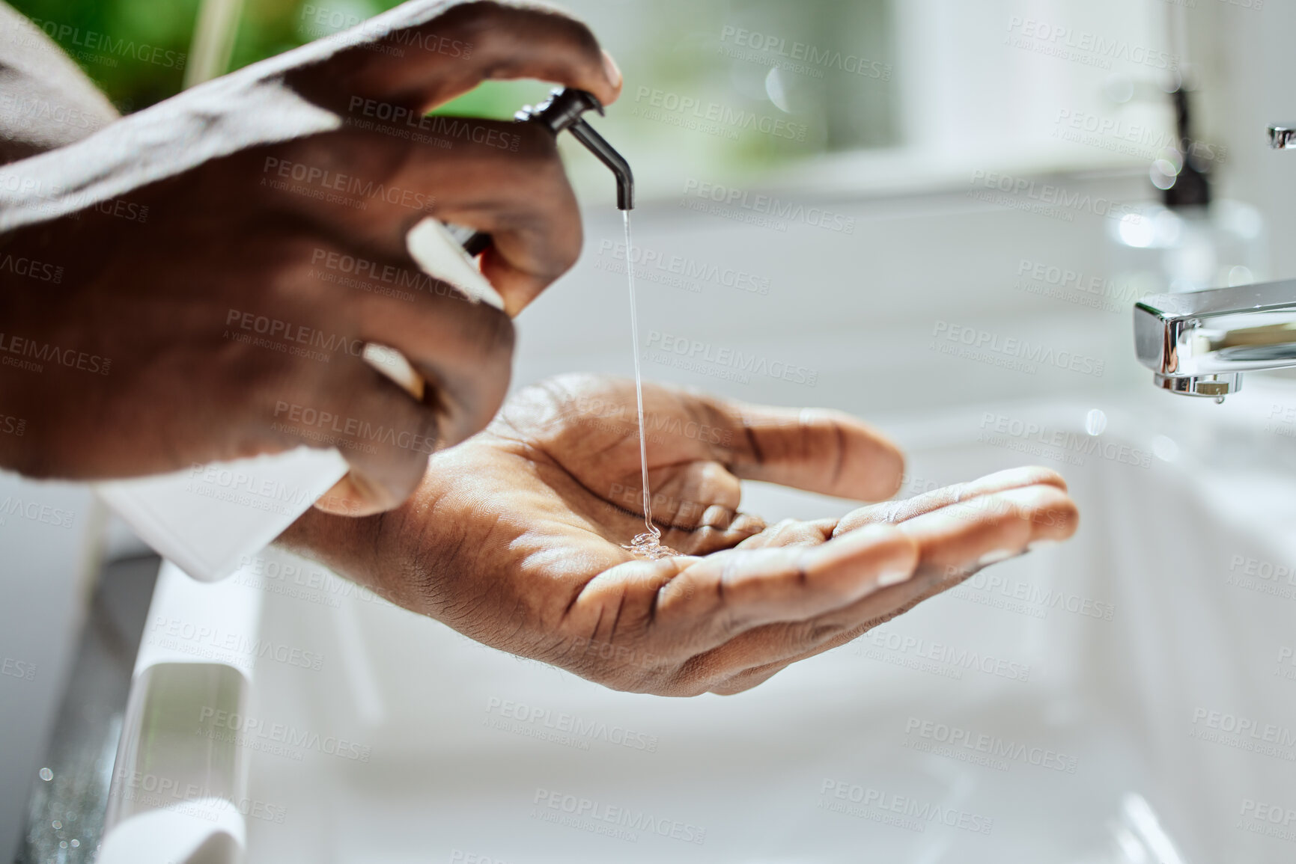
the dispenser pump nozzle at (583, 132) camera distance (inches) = 12.4
